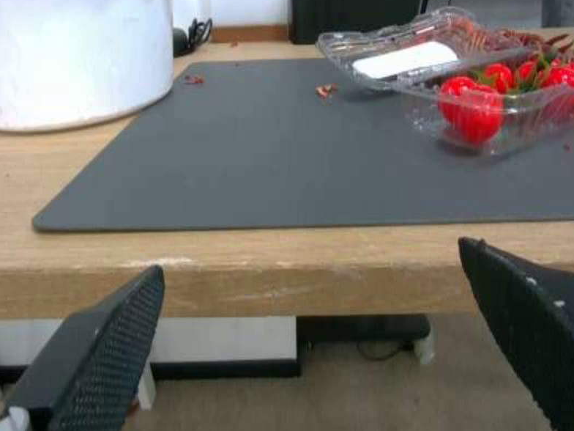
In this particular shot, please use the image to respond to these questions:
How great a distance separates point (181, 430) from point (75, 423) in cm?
104.1

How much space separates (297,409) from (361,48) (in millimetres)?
861

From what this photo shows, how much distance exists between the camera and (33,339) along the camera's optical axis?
1.040m

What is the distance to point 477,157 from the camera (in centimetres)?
23.9

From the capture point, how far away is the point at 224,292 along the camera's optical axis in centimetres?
16.0

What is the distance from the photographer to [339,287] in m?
0.159

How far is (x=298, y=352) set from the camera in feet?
3.702

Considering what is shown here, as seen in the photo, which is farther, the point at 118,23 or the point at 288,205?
the point at 118,23

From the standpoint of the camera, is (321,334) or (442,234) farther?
(321,334)

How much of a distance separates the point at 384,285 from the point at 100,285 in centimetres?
12.9

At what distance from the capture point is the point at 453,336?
122.1cm

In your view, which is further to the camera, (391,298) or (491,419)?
(491,419)

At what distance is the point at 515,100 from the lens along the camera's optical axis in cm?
22.3

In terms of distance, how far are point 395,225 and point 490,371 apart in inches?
45.60

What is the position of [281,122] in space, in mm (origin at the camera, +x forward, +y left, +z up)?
(306, 4, 59)

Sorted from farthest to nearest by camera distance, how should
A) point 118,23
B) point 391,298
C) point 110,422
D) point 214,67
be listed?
point 214,67 → point 118,23 → point 391,298 → point 110,422

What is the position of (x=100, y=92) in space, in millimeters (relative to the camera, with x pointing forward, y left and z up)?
(307, 160, 79)

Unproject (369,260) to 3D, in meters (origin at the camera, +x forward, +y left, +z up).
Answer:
(0.158, -0.036, -0.015)

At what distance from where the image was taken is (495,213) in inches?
7.24

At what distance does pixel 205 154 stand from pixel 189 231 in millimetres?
85

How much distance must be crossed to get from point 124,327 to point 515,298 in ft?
0.333

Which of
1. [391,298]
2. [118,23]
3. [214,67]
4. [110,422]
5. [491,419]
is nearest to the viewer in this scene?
[110,422]

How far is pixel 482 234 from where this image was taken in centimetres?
17.1
